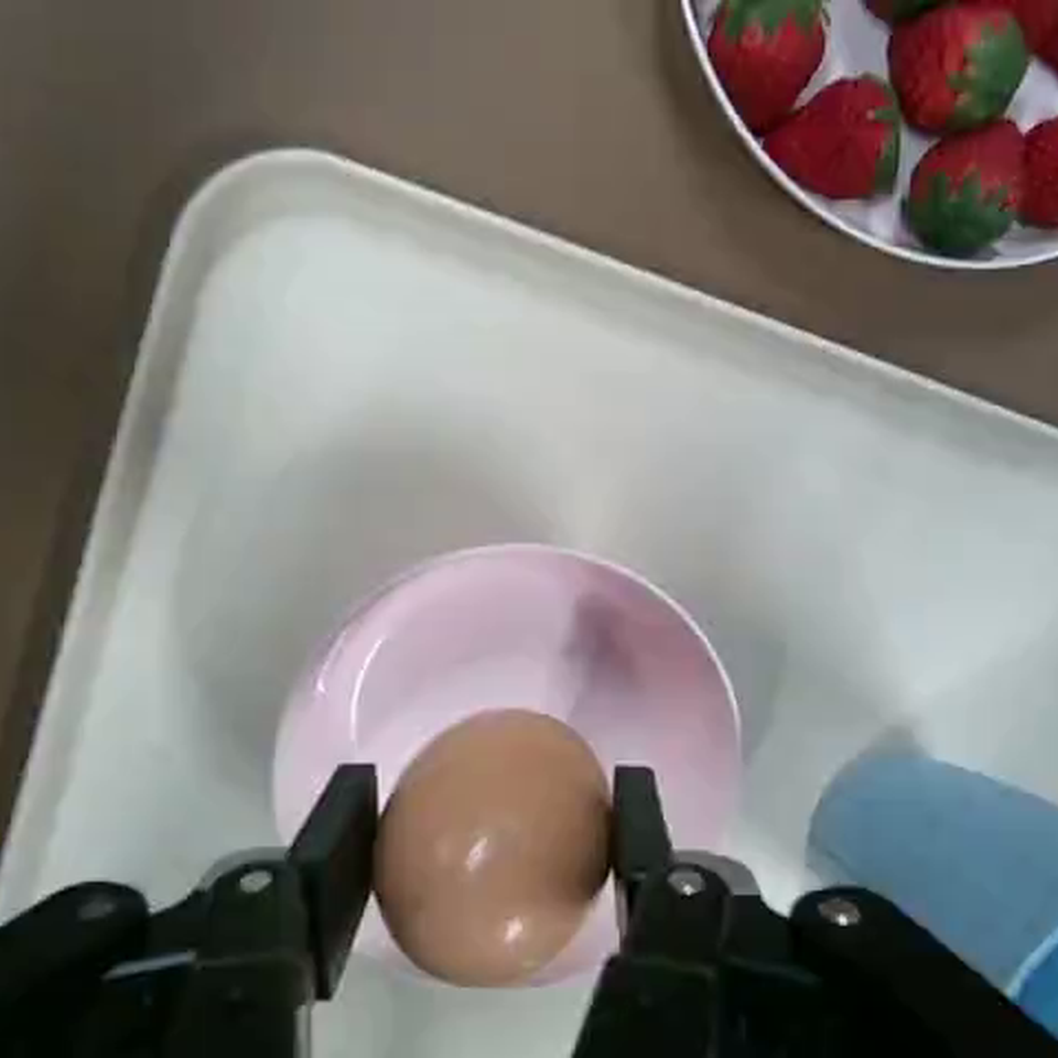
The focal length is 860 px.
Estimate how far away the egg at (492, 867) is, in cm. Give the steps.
Physical size ≈ 4.4 cm
Edges: (492, 713), (492, 986)
Size in the image = 986 − 713 = 273 px
Depth = focal length × physical size / size in the image = 860 × 4.4 / 273 = 13.9 cm
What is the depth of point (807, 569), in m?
0.268
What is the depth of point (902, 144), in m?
0.244
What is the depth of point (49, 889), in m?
0.243
